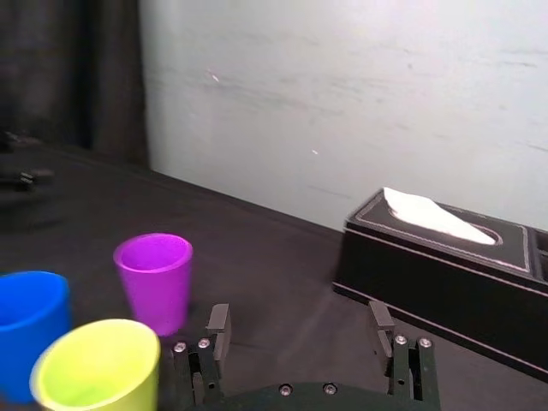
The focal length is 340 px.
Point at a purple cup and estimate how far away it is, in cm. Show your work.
Location: (156, 279)
Opposite edges: (123, 283), (190, 286)
Apparent span = sqrt((190 - 123)**2 + (286 - 283)**2) = 67 px
Physical span ~ 5.9 cm
Depth = focal length * physical span / apparent span = 340 * 5.9 / 67 = 29.9 cm
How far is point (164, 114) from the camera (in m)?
1.046
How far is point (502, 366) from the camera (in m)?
0.315
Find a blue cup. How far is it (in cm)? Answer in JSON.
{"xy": [31, 330], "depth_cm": 22.0}
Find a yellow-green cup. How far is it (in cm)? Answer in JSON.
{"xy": [99, 367], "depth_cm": 22.0}
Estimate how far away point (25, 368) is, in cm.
23.1
